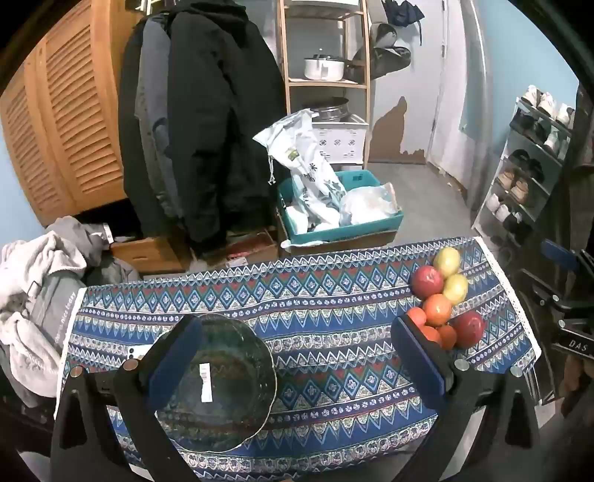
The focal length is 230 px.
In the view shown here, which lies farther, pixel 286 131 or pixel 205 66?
pixel 286 131

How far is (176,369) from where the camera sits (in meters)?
0.07

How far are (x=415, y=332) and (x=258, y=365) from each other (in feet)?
1.00

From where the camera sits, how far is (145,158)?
0.48 meters

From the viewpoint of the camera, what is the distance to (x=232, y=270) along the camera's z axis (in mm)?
479

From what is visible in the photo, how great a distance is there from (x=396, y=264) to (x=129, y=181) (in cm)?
75.8

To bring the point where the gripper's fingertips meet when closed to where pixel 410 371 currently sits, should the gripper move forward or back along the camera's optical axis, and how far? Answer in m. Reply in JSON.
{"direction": "back", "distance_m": 0.052}

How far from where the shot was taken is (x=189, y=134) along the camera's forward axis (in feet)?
1.47

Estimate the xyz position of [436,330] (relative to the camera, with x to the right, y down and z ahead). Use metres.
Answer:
(0.269, 0.153, 0.355)

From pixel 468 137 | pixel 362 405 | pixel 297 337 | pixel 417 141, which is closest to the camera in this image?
pixel 362 405

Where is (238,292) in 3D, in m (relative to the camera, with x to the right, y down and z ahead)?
(-0.118, 0.088, 0.452)

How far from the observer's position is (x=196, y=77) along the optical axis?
39.0 centimetres

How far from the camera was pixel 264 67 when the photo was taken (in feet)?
1.76

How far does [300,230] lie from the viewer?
25.60 inches

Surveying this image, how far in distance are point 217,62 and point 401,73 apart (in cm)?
144.6

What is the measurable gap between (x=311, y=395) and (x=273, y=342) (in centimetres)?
11.4

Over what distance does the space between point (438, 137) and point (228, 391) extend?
6.892 ft

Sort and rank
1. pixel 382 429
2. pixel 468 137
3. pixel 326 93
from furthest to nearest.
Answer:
pixel 468 137, pixel 326 93, pixel 382 429

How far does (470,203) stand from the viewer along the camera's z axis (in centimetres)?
124.3

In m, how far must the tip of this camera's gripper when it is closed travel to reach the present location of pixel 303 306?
0.29

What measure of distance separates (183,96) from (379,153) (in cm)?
161.1

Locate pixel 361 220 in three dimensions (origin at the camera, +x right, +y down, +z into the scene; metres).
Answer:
(0.191, -0.085, 0.642)

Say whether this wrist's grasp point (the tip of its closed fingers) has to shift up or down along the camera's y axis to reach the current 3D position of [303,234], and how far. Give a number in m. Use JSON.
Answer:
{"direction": "up", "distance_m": 0.076}

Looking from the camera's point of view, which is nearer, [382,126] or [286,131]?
[286,131]

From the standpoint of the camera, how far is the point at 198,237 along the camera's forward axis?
629 millimetres

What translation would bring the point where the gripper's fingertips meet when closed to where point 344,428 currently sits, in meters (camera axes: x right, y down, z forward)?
(0.074, 0.235, 0.130)

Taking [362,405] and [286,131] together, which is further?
[286,131]
